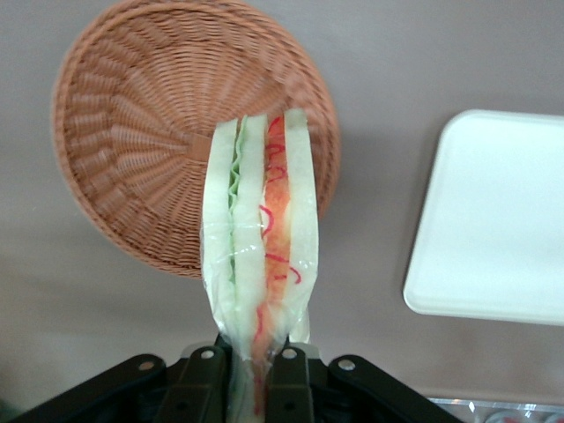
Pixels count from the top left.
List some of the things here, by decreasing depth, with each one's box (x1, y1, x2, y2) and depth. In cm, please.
1. white rectangular tray: [404, 110, 564, 325]; 43.2 cm
2. round brown wicker basket: [54, 0, 340, 278]; 36.8 cm

